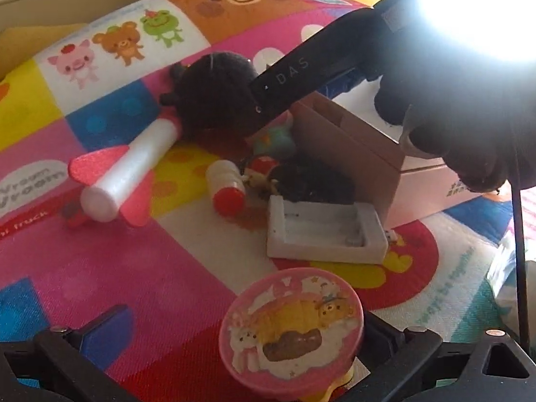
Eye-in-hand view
Looking at the open pink box and the black plush, what sits nearer the lens is the open pink box.
The round pink glitter case at column 291, row 340 lies at a distance from the open pink box at column 375, row 154 of about 6.5 in.
Measured end to end, the white battery charger is approximately 3.0 in.
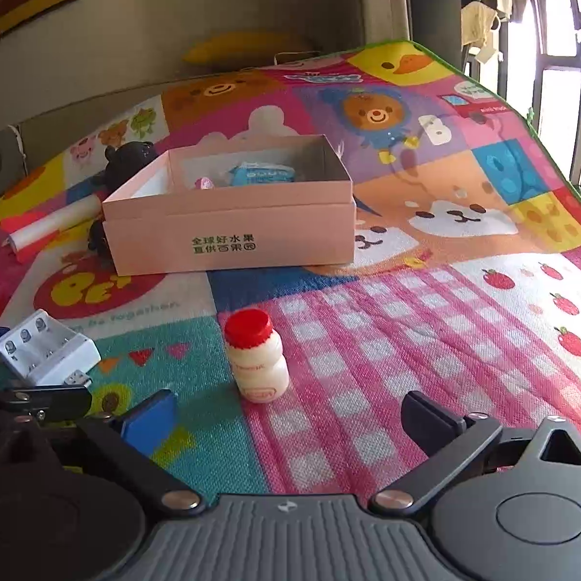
Looking at the red cap and the yellow pillow, what sits nearer the lens is the red cap.
The red cap at column 248, row 327 lies at a distance from the yellow pillow at column 243, row 46 of about 42.8 in.
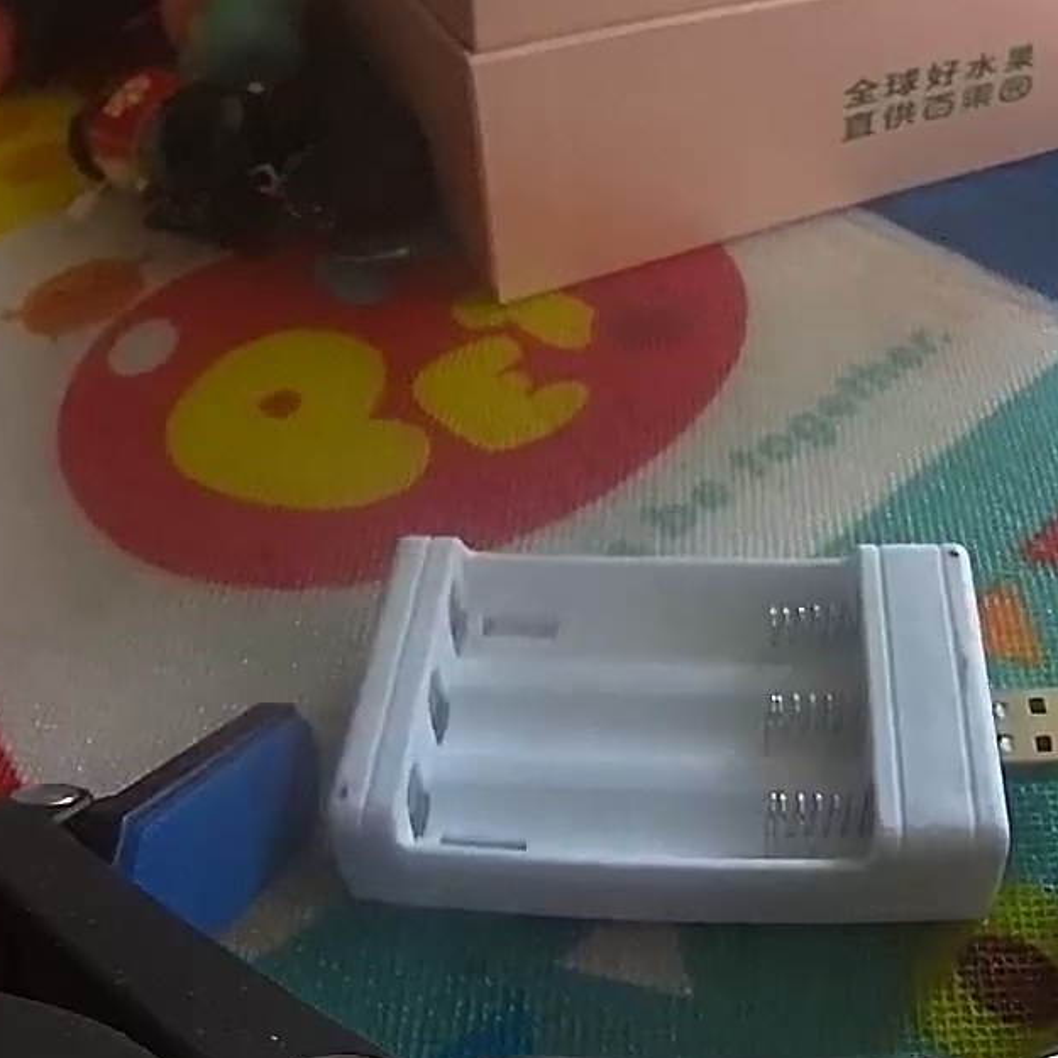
Looking at the white battery charger and the pink open box, what sits nearer the lens is the white battery charger.
The pink open box at column 794, row 7 lies at a distance from the white battery charger at column 676, row 735 of about 5.5 in.
